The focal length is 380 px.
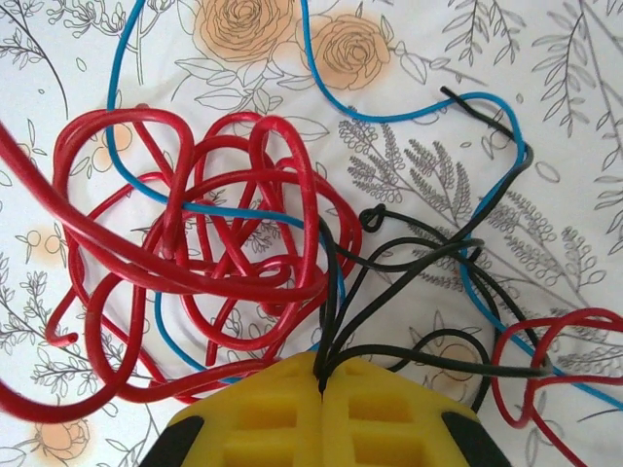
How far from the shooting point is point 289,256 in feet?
0.39

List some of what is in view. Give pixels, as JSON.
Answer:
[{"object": "red wire", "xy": [214, 229]}]

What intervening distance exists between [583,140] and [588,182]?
0.041ft

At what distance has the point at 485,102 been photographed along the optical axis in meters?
0.12

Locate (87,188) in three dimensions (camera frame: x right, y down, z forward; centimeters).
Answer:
(-8.4, -1.7, 13.9)

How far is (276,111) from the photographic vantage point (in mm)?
129

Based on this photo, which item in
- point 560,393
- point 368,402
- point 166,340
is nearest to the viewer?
point 368,402

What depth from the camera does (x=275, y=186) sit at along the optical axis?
0.390 feet

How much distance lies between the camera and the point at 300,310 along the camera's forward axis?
0.12 m

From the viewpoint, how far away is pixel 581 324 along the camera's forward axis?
0.10 meters

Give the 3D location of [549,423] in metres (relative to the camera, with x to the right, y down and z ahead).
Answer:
(0.065, 0.052, 0.103)

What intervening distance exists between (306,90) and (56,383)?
0.13 metres

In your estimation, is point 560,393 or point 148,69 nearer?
point 560,393

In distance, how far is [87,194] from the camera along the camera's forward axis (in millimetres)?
139

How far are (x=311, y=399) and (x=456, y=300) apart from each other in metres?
0.06

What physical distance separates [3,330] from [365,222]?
13.9 centimetres

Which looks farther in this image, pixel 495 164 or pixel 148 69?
pixel 148 69

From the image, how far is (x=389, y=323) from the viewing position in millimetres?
114
